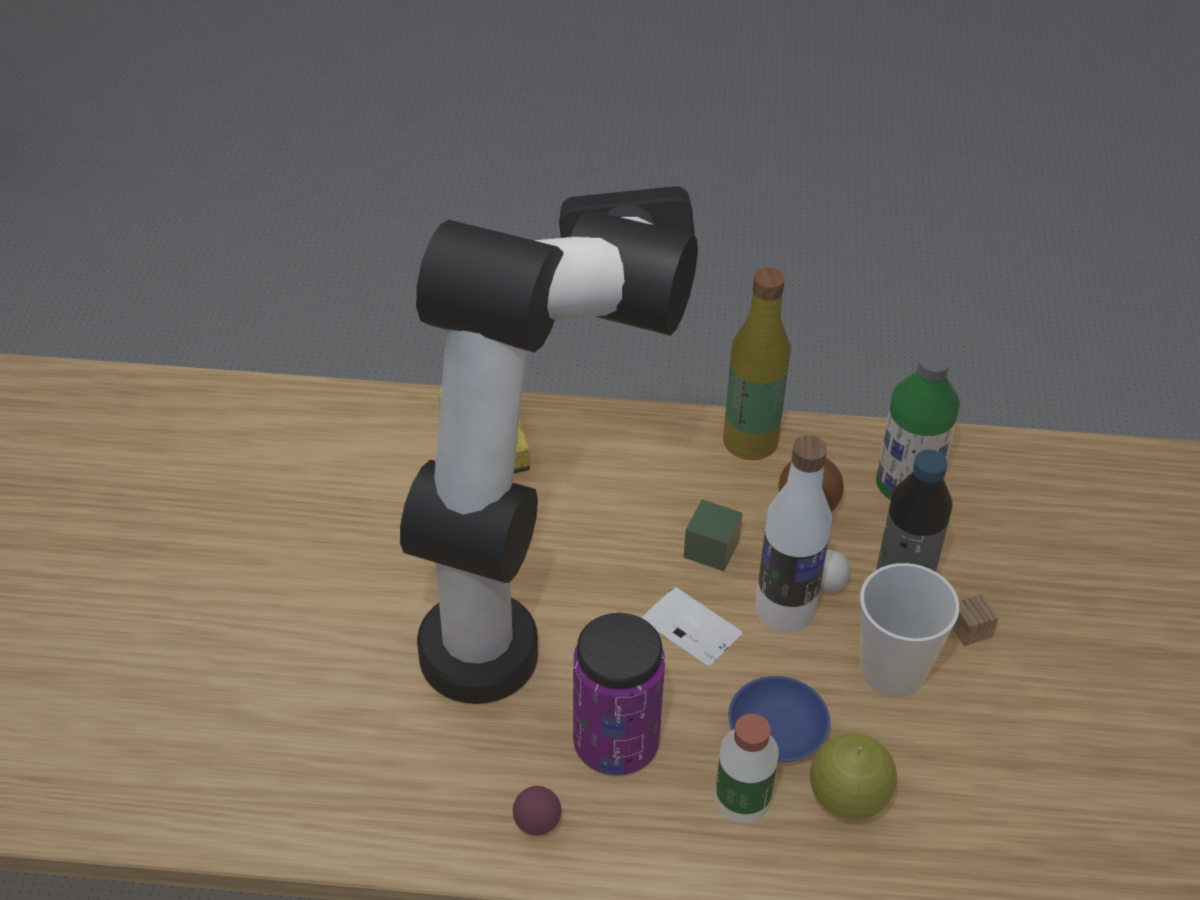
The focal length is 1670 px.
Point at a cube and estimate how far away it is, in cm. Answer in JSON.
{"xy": [712, 535], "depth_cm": 165.4}
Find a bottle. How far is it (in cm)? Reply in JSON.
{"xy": [746, 770], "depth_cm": 142.6}
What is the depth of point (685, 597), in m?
1.655
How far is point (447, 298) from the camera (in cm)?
131.5
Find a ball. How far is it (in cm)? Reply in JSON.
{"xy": [537, 810], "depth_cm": 144.5}
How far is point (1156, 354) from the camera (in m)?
2.810
